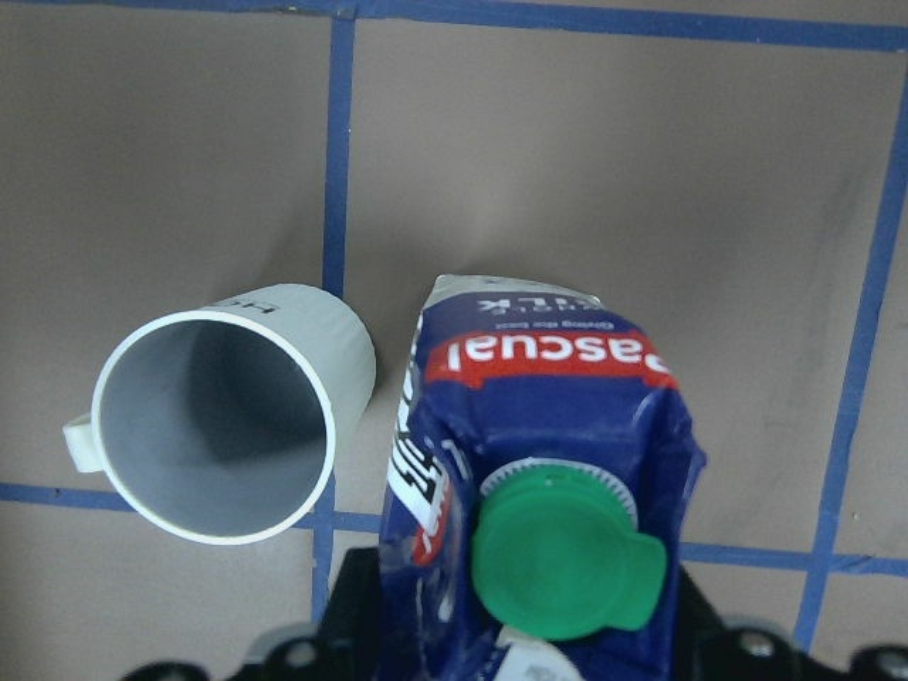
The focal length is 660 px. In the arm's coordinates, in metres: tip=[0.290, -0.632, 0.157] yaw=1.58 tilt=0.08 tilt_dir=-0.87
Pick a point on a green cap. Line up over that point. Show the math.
Green cap: at (568, 561)
Going straight down, the gripper lands at: (506, 582)
Offset right in the image ≈ 0.011 m
Offset up in the image ≈ 0.026 m
Image right, in the arm's axes = (cos(yaw), sin(yaw)) = (cos(1.58), sin(1.58)) = (-0.009, 1.000)
Image up, in the arm's axes = (-sin(yaw), cos(yaw)) = (-1.000, -0.009)
Move = offset right × image right + offset up × image up = 0.011 × (-0.009, 1.000) + 0.026 × (-1.000, -0.009) = (-0.026, 0.011) m
Target = tip + move = (0.290, -0.632) + (-0.026, 0.011) = (0.264, -0.621) m
Length of the move = √((-0.026)² + 0.011²) = 0.028 m
Lined up before moving (within 0.02 m)? 0.028 ≥ 0.02, so no
